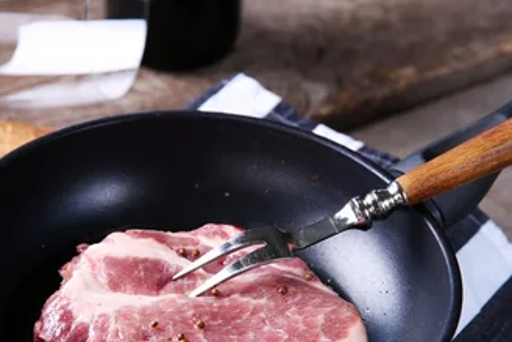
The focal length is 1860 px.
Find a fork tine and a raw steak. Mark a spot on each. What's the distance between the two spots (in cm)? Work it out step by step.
Fork tine: at (224, 250), depth ≈ 86.8 cm
Raw steak: at (197, 334), depth ≈ 83.7 cm
Gap in the image plane ≈ 4.0 cm
Depth gap = 86.8 - 83.7 = 3.1 cm
Straight-line distance = sqrt(gap in the image plane^2 + depth gap^2) = sqrt(4.0^2 + 3.1^2) = 5.1 cm
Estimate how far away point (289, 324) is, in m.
0.845
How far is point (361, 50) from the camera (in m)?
1.203
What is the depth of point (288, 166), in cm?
94.6
